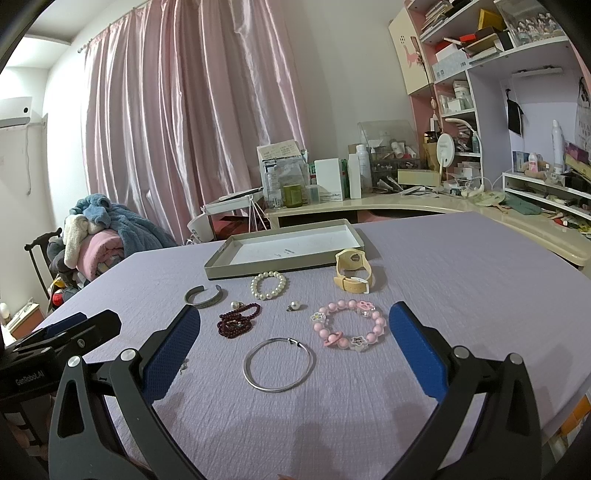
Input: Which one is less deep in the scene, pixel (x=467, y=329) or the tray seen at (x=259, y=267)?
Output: pixel (x=467, y=329)
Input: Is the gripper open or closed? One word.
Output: Open
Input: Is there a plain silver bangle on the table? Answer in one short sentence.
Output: Yes, a plain silver bangle is lying on the table.
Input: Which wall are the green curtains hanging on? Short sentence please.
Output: The curtains are pink, not green, and they hang on the back wall to the left.
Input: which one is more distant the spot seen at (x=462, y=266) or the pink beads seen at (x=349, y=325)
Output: spot seen at (x=462, y=266)
